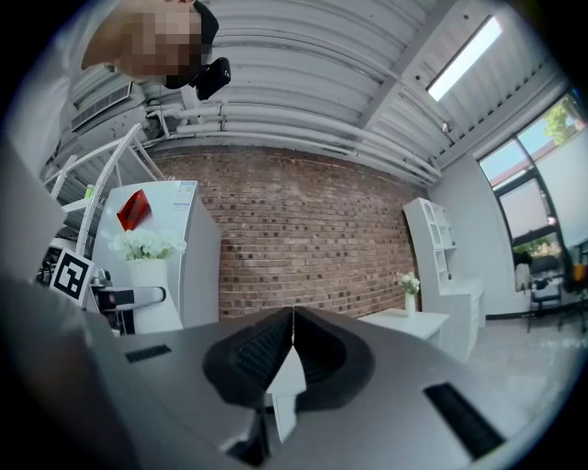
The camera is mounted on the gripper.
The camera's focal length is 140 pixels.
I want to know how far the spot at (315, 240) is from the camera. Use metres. The depth is 1.18 m.
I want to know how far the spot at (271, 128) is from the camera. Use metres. The depth is 1.13 m.
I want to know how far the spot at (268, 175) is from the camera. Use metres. The depth is 1.26 m.
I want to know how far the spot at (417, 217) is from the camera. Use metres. The depth is 1.37 m.
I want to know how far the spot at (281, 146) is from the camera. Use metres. The depth is 1.43 m.
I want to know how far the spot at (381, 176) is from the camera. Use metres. The depth is 1.74 m.
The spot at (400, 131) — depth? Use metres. Roughly 1.43 m.
